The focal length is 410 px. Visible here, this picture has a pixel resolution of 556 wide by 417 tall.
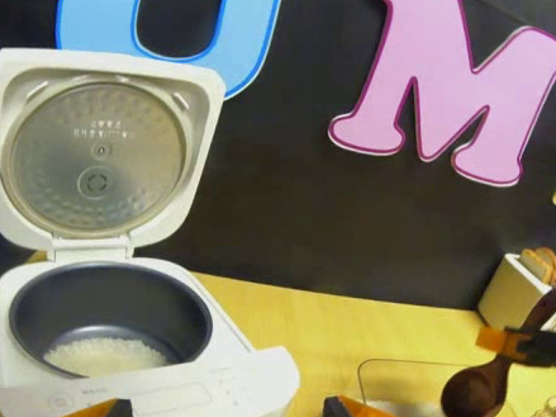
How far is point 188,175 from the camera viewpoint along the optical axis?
45.9 cm

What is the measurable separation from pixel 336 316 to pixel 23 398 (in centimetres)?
60.3

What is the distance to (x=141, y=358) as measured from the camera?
0.43 meters

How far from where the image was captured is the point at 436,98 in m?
0.53

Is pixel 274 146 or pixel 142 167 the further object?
pixel 274 146

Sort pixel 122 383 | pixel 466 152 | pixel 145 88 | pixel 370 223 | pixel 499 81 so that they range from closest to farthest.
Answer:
pixel 122 383 < pixel 145 88 < pixel 499 81 < pixel 466 152 < pixel 370 223

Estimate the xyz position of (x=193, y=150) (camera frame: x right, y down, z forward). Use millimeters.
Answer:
(-94, -75, 444)

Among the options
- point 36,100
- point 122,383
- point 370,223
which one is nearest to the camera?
point 122,383

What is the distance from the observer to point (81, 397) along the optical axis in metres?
0.21

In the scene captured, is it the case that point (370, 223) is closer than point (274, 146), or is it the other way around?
point (274, 146)

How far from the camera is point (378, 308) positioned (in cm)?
76.8

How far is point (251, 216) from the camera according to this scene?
25.50 inches

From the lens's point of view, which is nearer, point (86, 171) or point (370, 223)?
point (86, 171)

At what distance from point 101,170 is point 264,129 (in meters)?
0.24

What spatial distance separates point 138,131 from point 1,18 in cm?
31.6

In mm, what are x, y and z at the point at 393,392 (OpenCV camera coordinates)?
(180, 307, 533)

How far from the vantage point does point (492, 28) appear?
475 mm

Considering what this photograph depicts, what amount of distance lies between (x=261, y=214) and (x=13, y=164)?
0.39 metres

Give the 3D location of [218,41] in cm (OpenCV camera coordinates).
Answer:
(-7.1, -24.3, 47.4)

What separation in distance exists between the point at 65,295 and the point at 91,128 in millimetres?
213

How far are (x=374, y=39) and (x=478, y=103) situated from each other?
0.630 ft

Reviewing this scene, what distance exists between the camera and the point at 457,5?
0.46 meters

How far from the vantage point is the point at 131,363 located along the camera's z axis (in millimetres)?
417
